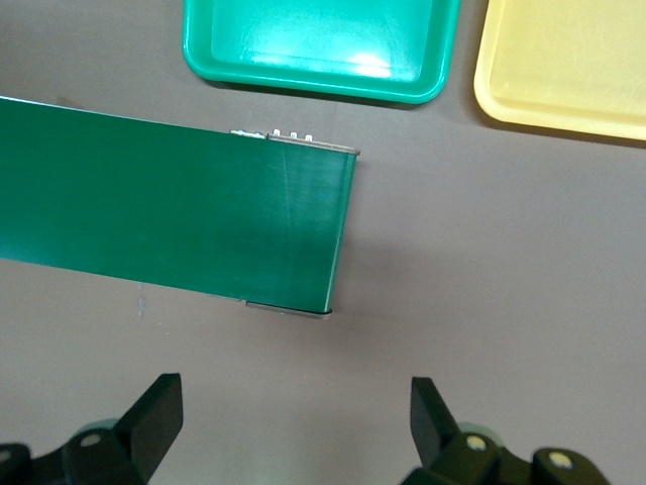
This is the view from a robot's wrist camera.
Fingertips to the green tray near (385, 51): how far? 34 centimetres
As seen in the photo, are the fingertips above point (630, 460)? yes
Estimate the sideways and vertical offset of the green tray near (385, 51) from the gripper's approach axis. right 7 centimetres; up 22 centimetres
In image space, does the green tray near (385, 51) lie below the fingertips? no
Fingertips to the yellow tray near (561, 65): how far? 40 centimetres
